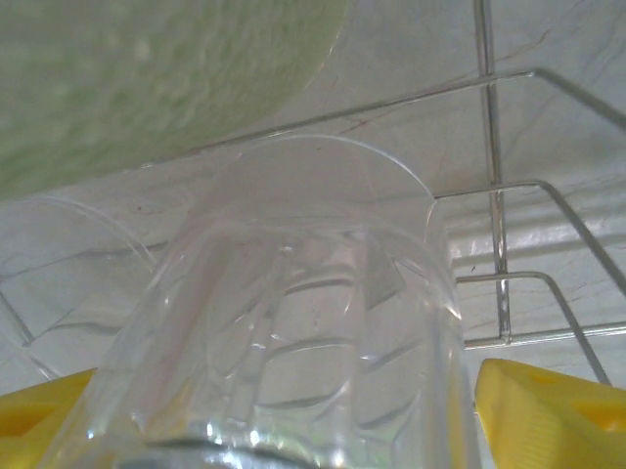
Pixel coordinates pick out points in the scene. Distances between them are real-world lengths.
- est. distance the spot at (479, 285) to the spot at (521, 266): 1.8 centimeters
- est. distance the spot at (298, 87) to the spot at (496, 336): 13.2 centimeters
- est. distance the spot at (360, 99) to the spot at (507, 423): 10.4 centimeters
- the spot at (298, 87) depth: 12.8 centimeters
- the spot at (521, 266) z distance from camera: 15.1 centimeters
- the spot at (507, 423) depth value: 8.1 centimeters
